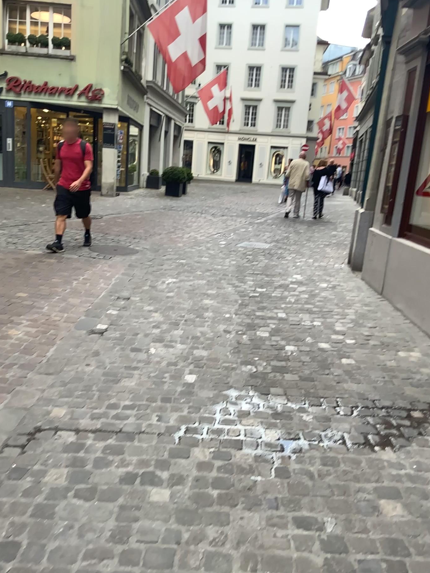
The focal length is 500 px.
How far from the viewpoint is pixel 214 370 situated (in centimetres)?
330

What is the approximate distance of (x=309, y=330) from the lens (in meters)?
4.19

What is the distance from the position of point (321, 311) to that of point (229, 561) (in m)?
3.15

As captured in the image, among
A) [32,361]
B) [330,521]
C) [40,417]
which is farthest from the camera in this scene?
[32,361]

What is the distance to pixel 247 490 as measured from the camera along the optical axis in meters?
2.10

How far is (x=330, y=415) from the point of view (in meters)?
2.79

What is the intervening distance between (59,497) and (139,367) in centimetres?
132

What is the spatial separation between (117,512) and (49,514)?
258 millimetres

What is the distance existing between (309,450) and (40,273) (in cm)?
345

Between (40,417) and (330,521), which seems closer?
(330,521)

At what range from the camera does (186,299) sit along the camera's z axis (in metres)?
4.73

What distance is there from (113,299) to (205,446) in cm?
243

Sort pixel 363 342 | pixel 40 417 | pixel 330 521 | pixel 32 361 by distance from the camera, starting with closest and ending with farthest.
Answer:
1. pixel 330 521
2. pixel 40 417
3. pixel 32 361
4. pixel 363 342

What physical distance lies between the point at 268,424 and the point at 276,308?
6.74 feet

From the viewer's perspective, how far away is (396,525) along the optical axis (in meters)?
1.92

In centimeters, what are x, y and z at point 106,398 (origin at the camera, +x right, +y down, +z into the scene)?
(-62, 64, 284)

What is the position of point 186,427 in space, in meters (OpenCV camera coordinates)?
(-0.15, 0.72, 2.57)

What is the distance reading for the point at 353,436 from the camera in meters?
2.57

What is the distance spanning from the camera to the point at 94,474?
216cm

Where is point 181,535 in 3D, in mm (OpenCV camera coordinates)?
(-121, 912, 1838)

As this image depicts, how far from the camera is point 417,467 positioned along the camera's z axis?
90.3 inches

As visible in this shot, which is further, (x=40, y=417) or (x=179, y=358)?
(x=179, y=358)
